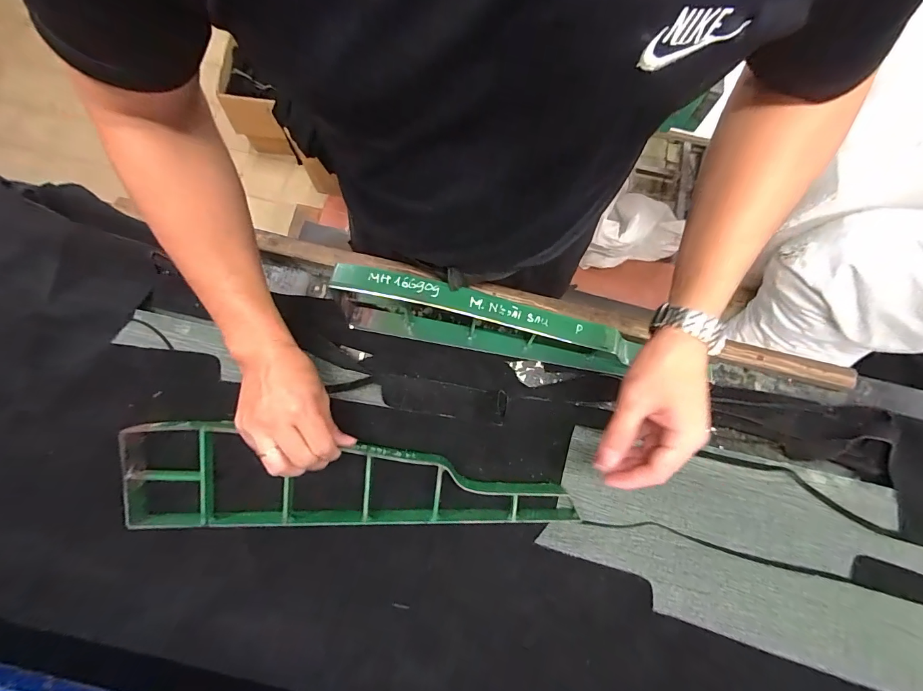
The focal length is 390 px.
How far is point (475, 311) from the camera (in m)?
0.459
